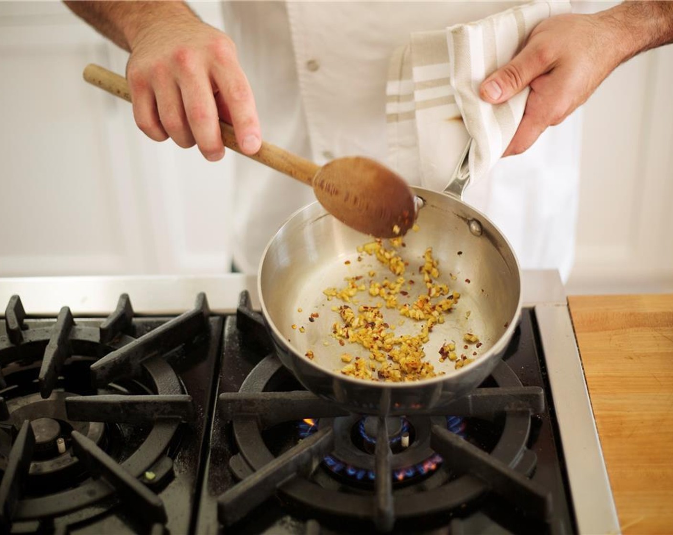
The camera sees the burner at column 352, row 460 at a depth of 79.9 centimeters.
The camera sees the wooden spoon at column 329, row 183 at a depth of 87.2 centimeters.
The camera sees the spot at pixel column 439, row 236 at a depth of 95.3 centimeters.
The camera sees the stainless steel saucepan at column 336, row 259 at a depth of 97.6 centimeters.
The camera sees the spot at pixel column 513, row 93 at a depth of 91.8 centimeters.
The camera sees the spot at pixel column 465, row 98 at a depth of 92.4 centimeters.
